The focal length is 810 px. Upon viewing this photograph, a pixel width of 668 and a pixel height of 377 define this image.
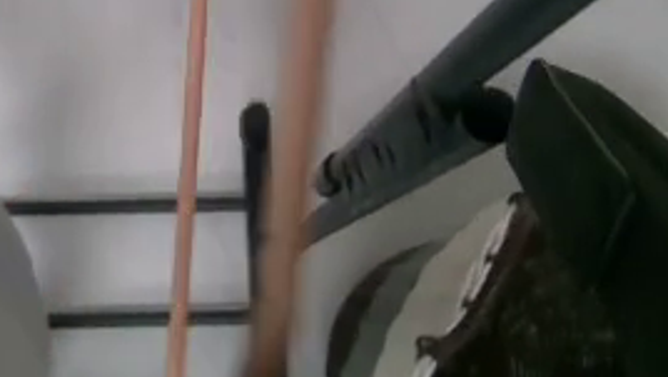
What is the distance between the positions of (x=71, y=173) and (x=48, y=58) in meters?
0.164

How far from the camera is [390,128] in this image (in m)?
0.436

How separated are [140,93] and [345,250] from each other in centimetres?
34.2

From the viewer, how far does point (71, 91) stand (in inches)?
41.65

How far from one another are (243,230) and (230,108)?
0.165 m

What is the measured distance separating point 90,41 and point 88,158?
16.6cm

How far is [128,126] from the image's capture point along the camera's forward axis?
1068 millimetres

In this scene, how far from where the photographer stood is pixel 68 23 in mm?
1070

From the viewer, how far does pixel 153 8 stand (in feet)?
3.602

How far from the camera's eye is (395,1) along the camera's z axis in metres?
1.168

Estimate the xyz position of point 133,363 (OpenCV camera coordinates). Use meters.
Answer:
(-0.256, 0.222, 1.029)

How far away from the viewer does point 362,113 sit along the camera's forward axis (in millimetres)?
1133

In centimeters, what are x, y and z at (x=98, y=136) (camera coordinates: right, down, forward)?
(-31.6, -6.9, 105.7)

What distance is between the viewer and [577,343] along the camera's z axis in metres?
1.108

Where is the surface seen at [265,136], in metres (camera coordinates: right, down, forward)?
(-0.094, -0.070, 1.084)

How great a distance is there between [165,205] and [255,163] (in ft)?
0.430

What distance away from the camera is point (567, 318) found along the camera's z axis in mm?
1110

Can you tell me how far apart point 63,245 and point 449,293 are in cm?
55.8
